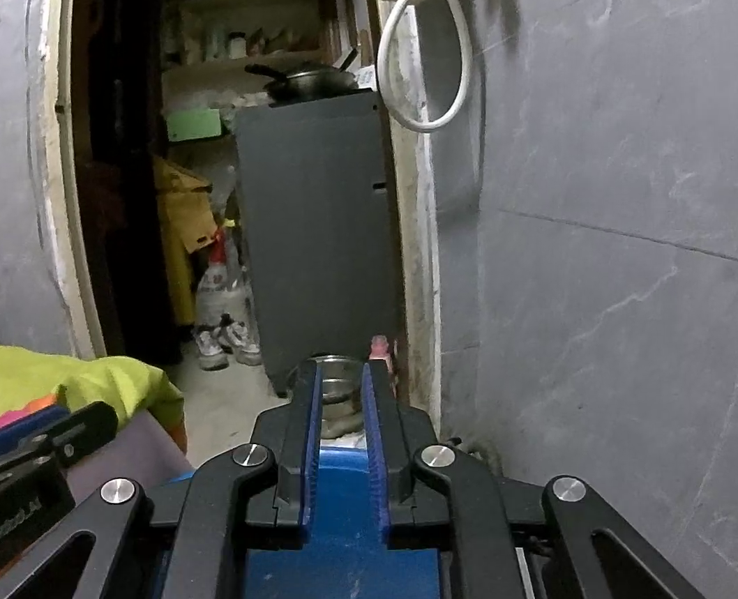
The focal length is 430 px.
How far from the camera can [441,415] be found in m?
0.965

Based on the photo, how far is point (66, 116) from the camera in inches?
25.70

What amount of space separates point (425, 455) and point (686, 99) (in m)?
0.433

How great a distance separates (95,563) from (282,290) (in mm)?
1147

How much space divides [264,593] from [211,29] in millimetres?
2185

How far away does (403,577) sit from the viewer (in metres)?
0.356

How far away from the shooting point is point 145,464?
0.312m

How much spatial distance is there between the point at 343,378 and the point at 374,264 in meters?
0.334

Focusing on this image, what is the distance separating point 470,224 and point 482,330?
224 millimetres

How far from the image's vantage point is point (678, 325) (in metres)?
0.374

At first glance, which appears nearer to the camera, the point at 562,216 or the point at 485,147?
the point at 562,216

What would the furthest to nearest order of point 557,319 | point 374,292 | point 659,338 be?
point 374,292 > point 557,319 > point 659,338

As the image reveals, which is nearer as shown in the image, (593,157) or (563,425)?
(593,157)

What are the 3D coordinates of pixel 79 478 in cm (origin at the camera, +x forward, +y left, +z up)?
(22.4, 19.1, -12.8)

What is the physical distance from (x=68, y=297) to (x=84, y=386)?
60.4 centimetres

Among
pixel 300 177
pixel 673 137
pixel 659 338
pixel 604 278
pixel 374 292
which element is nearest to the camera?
pixel 673 137

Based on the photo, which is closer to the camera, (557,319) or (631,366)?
(631,366)

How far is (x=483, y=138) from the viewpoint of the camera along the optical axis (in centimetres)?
74.3

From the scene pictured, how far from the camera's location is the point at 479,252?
0.851 metres

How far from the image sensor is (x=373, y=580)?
379mm

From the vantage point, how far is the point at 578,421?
0.577 m

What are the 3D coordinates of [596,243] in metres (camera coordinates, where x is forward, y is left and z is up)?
(0.500, -0.297, 0.067)

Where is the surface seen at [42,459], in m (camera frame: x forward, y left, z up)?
(0.098, 0.100, -0.053)
